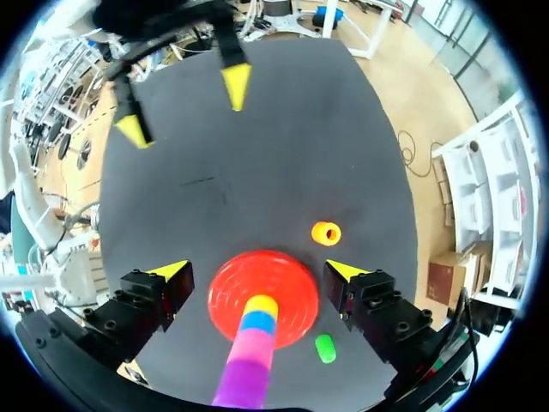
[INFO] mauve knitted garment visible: 0.
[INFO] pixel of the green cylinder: x=324, y=348
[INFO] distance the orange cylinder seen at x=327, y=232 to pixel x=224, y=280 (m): 0.16
